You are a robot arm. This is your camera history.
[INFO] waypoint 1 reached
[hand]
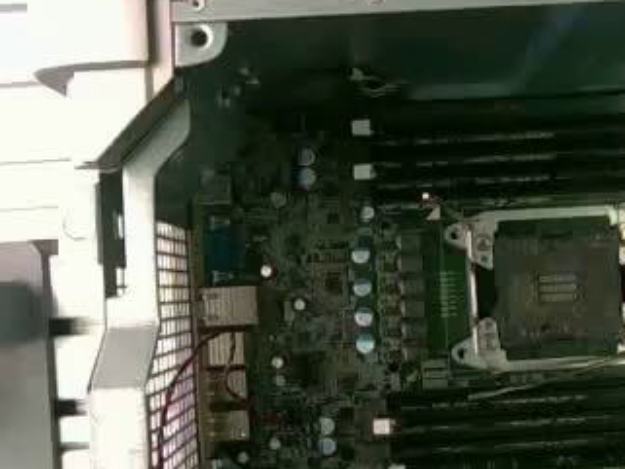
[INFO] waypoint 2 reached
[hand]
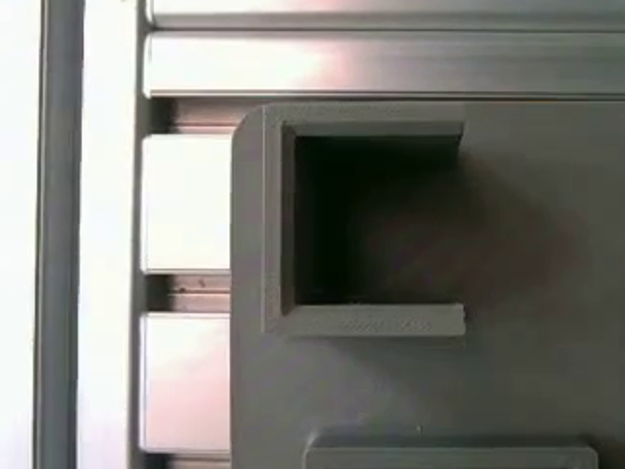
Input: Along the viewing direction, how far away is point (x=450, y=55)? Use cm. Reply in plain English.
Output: That's 17.2cm.
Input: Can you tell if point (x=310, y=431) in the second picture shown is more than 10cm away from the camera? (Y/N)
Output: Y
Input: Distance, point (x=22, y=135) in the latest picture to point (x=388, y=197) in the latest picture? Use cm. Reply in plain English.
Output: Close to 8.4cm.
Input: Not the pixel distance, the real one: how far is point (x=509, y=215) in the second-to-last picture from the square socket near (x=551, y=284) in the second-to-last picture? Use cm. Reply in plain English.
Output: approx 3.8cm
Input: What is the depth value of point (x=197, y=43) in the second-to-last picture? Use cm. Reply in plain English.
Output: Around 22.6cm.
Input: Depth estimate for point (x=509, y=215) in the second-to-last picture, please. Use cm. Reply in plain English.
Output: I'd estimate 35.5cm.
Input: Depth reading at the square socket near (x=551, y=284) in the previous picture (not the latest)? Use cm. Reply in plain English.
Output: Its depth is about 35.1cm.
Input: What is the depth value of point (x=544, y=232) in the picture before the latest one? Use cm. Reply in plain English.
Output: That's 35.3cm.
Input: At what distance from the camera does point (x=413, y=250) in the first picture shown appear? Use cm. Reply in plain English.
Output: Somewhere near 35.4cm.
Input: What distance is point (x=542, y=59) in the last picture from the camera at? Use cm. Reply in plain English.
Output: Roughly 16.9cm.
